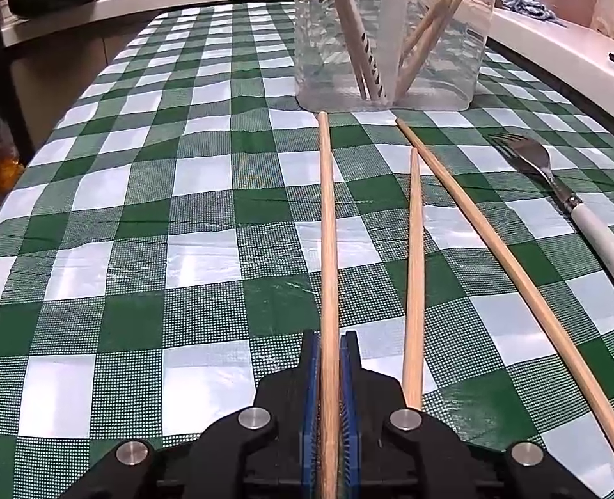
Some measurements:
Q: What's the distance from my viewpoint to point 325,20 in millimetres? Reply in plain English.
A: Point 325,20 has a depth from the camera of 226 millimeters.
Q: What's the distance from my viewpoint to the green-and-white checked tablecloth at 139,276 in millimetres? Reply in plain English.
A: The green-and-white checked tablecloth at 139,276 has a depth from the camera of 153 millimeters.
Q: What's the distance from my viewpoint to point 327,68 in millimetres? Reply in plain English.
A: Point 327,68 has a depth from the camera of 248 millimeters.
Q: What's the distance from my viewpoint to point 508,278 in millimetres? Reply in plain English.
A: Point 508,278 has a depth from the camera of 153 millimeters.
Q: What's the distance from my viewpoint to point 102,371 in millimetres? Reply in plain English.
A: Point 102,371 has a depth from the camera of 121 millimeters.
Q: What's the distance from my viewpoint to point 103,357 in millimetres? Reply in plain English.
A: Point 103,357 has a depth from the camera of 125 millimeters.
